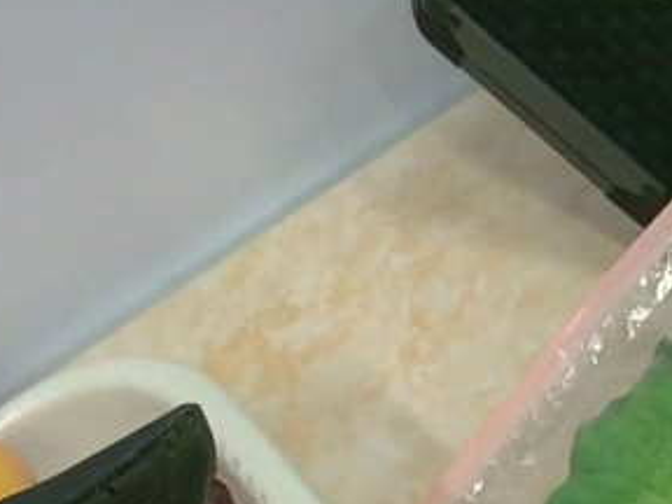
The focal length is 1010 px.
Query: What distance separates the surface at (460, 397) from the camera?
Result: 59.1 cm
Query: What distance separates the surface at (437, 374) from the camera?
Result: 60.9 cm
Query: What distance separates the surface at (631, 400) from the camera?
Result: 43.7 cm
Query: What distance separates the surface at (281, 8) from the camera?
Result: 71.3 cm
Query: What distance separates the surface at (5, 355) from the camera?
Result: 74.8 cm
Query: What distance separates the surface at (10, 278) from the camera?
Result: 72.1 cm
